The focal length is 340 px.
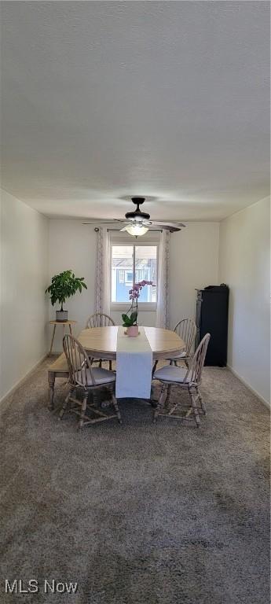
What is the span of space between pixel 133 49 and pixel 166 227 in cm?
248

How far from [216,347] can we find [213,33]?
4.40 meters

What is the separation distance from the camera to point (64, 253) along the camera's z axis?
230 inches

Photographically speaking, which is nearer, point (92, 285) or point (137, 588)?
point (137, 588)

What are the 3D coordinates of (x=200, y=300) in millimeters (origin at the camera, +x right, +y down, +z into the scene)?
(1003, -18, 5184)

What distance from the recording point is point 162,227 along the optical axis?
376 cm

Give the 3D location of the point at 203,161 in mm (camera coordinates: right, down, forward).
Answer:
(523, -1074, 2580)

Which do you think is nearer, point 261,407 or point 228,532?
point 228,532

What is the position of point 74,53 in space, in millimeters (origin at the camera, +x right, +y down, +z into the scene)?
(-239, -969, 1316)

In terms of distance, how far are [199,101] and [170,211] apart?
10.3 ft

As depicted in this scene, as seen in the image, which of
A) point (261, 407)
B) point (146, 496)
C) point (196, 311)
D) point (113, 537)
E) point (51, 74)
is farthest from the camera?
point (196, 311)

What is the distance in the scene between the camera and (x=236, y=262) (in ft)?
16.0

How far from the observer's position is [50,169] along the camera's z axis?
285 cm

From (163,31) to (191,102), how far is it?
535mm

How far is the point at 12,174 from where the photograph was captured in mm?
3047

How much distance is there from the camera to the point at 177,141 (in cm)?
221

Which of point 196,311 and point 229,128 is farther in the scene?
point 196,311

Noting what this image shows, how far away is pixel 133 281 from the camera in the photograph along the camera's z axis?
600 cm

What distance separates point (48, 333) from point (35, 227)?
1877mm

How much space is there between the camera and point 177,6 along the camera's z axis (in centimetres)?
108

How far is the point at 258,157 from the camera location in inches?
96.8

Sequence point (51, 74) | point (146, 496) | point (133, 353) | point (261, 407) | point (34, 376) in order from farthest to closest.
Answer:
point (34, 376) > point (261, 407) > point (133, 353) > point (146, 496) > point (51, 74)

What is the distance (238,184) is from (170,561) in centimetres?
299
